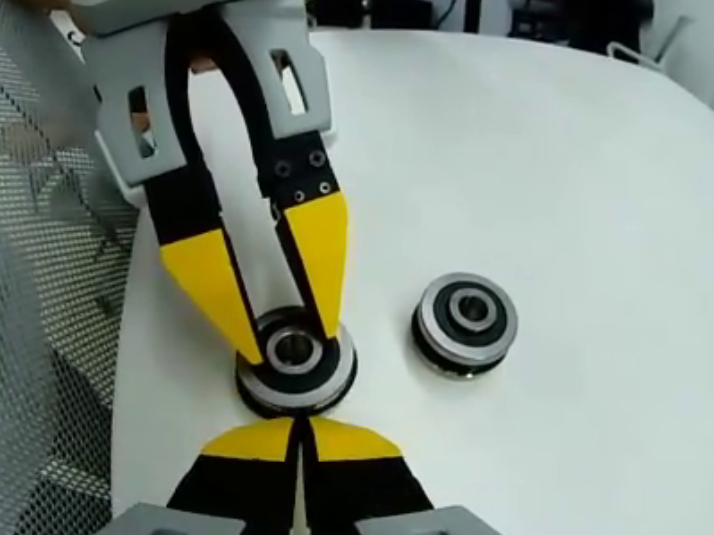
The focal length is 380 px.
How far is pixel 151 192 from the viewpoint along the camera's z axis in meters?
0.103

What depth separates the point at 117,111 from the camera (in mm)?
97

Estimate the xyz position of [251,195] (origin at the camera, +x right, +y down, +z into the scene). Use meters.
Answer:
(-0.061, -0.042, 0.211)

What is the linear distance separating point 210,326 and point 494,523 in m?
0.138

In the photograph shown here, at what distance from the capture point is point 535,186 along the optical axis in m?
0.239

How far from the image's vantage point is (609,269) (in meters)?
0.190

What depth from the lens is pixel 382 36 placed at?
0.477 m

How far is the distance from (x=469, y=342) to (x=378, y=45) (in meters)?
0.442

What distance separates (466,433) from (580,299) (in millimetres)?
99

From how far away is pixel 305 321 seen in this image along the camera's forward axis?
0.137 m

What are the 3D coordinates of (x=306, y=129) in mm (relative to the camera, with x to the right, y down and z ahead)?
(-16, -45, 118)

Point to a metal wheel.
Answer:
(296, 362)

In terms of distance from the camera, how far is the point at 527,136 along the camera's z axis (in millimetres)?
290

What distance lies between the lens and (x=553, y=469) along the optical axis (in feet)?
0.386

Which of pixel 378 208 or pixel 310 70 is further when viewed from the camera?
pixel 378 208

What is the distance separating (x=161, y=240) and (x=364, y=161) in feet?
0.538

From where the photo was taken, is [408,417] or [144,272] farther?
[144,272]

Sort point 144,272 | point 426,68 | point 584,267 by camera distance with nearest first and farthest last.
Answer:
point 144,272 → point 584,267 → point 426,68
